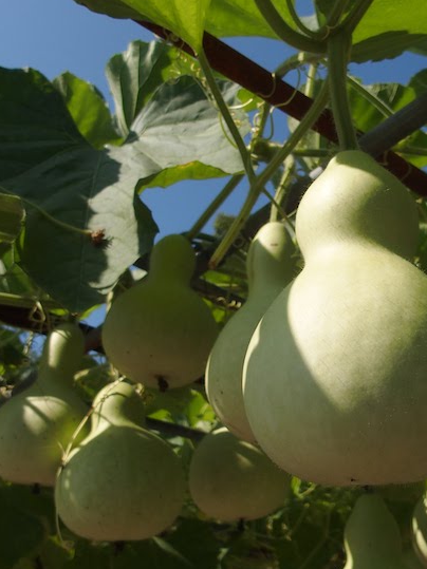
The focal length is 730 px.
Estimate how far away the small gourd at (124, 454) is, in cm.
100.0
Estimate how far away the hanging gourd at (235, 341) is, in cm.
72.5
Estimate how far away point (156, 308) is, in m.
0.968
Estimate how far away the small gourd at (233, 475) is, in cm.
119.3
